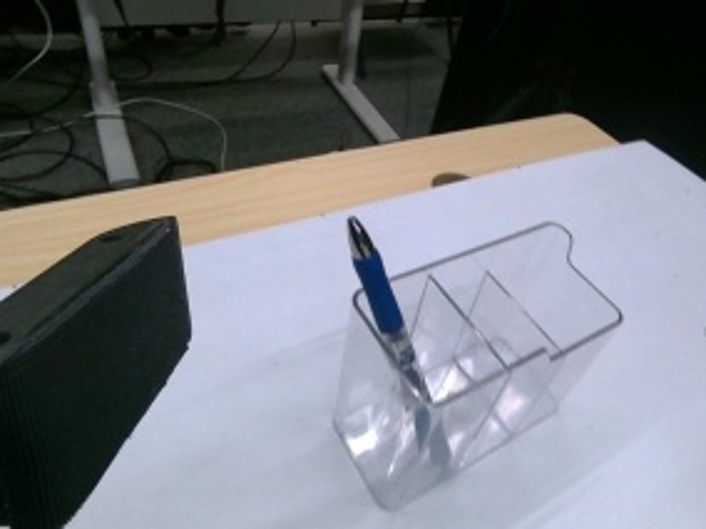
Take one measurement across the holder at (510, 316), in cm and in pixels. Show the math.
Real span ≈ 15.0 cm
Opposite edges: (335, 426), (582, 276)
Span in pixels = √((582 - 335)² + (426 - 276)²) = 289 px
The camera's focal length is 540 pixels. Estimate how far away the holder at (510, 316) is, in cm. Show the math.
Distance from the camera = focal length × real span / span in pixels = 540 × 15.0 / 289 = 28.0 cm
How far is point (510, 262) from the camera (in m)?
0.284
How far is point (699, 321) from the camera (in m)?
0.402
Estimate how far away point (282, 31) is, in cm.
207.7
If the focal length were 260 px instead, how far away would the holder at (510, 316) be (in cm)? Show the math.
Distance from the camera = focal length × real span / span in pixels = 260 × 15.0 / 289 = 13.5 cm
